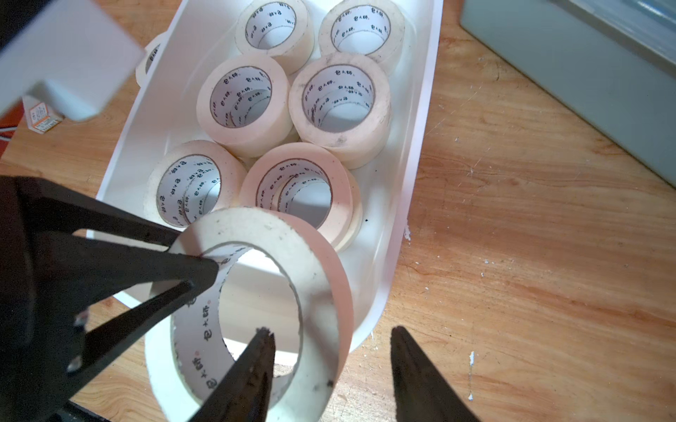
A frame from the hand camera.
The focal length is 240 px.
### Determine the lateral and vertical displacement of the end effector required to align it with the white storage box located at column 160, row 125 in the tool frame.
Left 23.4cm, up 3.5cm

### how much further does the gripper need to advance to be level with the white storage box located at column 160, row 125
About 26.8cm

